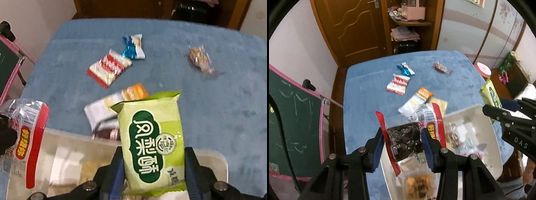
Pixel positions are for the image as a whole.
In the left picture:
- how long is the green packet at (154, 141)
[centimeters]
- Approx. 5.8 centimeters.
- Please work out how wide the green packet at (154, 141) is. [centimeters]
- Approx. 3.9 centimeters.
